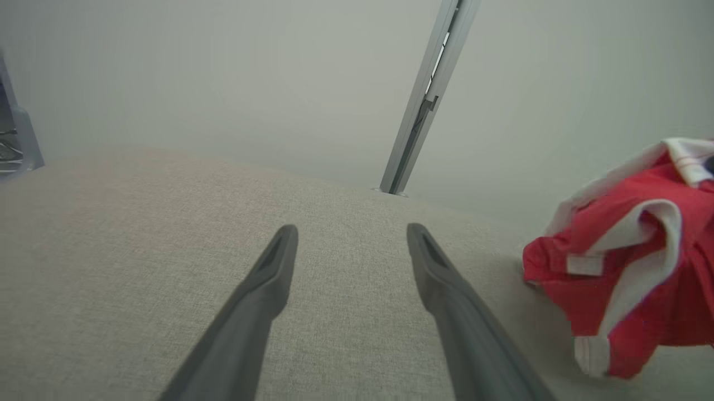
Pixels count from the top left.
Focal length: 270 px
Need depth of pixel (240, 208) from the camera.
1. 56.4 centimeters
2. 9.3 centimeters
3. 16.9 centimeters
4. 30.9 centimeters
4
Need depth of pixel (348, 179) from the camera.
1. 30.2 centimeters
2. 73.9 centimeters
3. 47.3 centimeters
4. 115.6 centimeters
2
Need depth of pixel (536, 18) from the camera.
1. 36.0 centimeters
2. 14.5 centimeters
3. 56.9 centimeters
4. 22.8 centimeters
3
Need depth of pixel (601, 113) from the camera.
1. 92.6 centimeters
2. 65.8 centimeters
2
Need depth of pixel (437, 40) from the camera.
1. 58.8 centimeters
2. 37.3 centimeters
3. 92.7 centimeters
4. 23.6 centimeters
1
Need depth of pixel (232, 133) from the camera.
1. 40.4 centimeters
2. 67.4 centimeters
2
